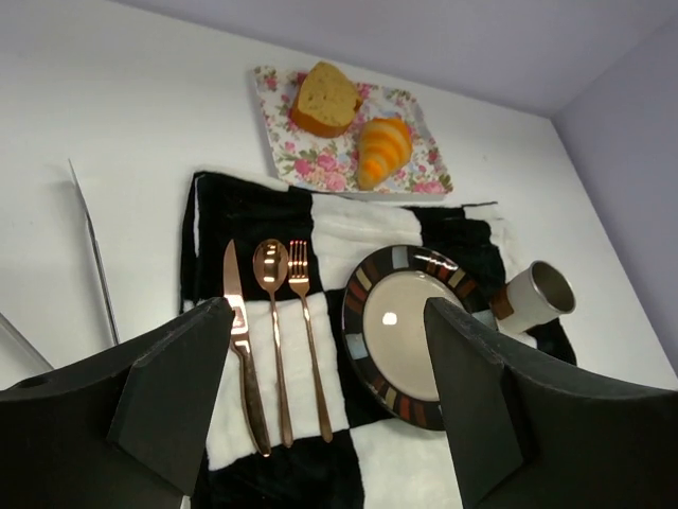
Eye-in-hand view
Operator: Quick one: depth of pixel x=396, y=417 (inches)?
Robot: 16.8 inches.
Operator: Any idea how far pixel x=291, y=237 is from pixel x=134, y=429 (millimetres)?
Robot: Somewhere around 408 millimetres.
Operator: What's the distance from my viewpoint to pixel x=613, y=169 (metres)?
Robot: 0.846 metres.
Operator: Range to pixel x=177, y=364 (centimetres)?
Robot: Pixel x=177, y=364 sits about 10.1 centimetres away.
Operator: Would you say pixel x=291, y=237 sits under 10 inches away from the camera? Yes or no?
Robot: no
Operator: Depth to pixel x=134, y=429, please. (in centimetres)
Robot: The camera is 8.0 centimetres from pixel x=134, y=429.
